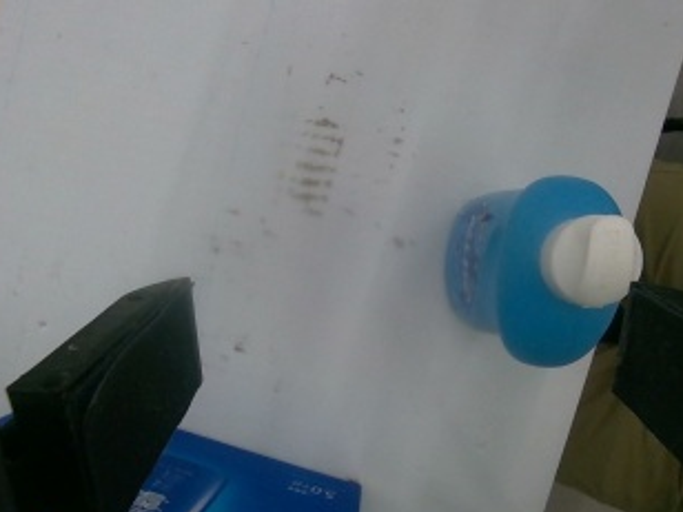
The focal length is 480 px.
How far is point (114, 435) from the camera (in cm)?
6.8
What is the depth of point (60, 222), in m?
0.366
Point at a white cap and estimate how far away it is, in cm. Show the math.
Location: (590, 260)
Opposite edges: (592, 216), (592, 306)
Size in pixels = 306 - 216 = 90 px
True size ≈ 3.2 cm
Distance from the camera = focal length × true size / size in pixels = 480 × 3.2 / 90 = 17.1 cm
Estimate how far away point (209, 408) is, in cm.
36.8
